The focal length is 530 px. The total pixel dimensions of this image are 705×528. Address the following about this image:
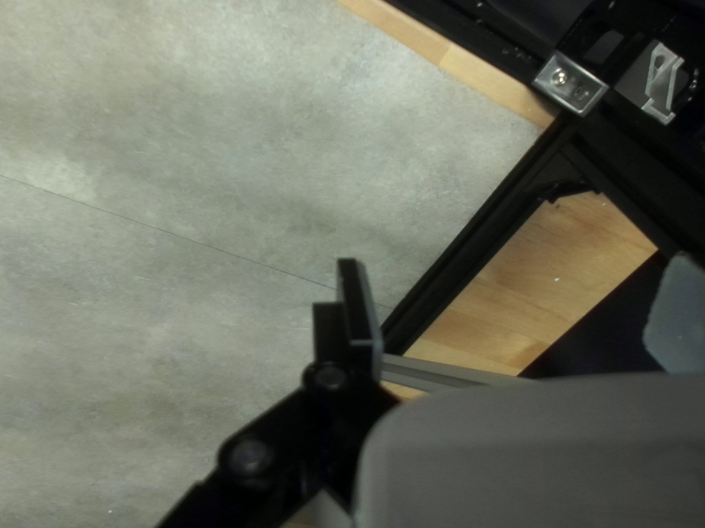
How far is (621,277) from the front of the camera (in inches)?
16.58

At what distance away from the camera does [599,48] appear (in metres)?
0.30

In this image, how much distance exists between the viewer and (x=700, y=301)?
0.14 meters

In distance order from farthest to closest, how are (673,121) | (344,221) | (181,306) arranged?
1. (181,306)
2. (344,221)
3. (673,121)

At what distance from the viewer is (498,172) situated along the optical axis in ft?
1.12

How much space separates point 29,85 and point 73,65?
0.03 metres

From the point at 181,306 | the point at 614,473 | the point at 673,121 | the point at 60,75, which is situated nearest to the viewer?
the point at 614,473

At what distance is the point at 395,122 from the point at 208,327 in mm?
204

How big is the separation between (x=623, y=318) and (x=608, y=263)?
6.6 cm

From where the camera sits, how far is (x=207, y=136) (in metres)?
0.30

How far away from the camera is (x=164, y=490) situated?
1.727 ft

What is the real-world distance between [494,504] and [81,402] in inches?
17.39

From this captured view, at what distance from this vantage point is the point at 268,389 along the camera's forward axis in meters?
0.45

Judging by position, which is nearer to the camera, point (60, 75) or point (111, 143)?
point (60, 75)

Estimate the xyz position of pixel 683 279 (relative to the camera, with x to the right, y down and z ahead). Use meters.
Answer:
(0.087, 0.004, 0.144)

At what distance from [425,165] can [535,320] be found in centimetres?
18.7

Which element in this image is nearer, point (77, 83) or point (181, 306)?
point (77, 83)

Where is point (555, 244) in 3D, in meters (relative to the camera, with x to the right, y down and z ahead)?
(0.146, -0.014, 0.391)

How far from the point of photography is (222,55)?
0.27 m

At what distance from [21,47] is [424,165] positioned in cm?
22.7

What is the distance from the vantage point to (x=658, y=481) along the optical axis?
0.228 feet

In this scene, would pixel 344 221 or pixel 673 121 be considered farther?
pixel 344 221

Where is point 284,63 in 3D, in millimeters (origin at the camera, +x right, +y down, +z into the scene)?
(-36, -106, 278)
